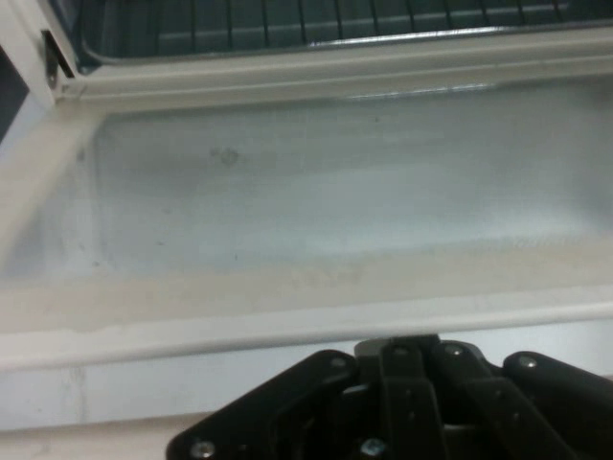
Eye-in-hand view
Query: Distance of point [510, 17] from camera < 20 centimetres? Write 1 for yes and 0 for no.
Result: 0
Query: From where this photo was taken, how far away is point [313, 45]? (Unit: cm) Round it. Answer in a sentence.
Result: I'd estimate 36 centimetres.
Query: What is the distance between the camera and point [308, 138]? (Unit: cm) Round it. Tell me briefly.
Result: Around 38 centimetres.
